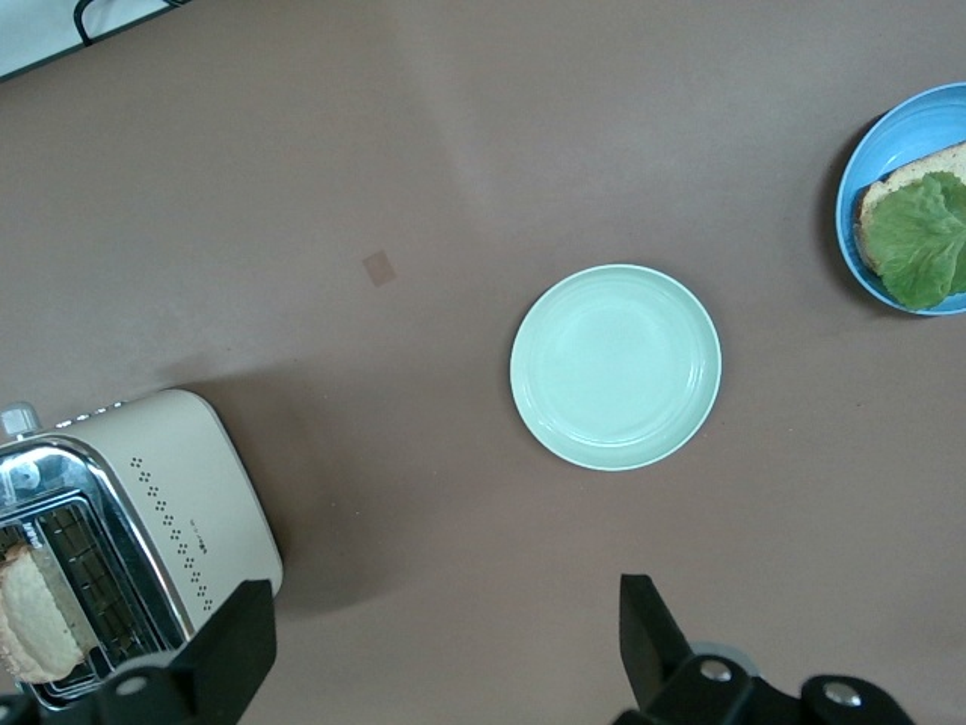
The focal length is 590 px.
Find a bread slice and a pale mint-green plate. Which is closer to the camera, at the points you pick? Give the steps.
Bread slice: pixel (46, 630), depth ≈ 42.9 cm
Pale mint-green plate: pixel (615, 361), depth ≈ 56.9 cm
Depths: 42.9 < 56.9
Answer: bread slice
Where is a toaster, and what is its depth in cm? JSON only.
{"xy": [132, 494], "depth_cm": 44.3}
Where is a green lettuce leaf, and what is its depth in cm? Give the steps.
Location: (916, 225)
Edge pixels: (915, 182), (915, 308)
Apparent size = 308 - 182 = 126 px
True size ≈ 11.1 cm
Depth = focal length · true size / apparent size = 590 · 11.1 / 126 = 52.0 cm
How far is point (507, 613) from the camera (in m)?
0.635
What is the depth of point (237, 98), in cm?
54.6
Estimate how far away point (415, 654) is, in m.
0.649
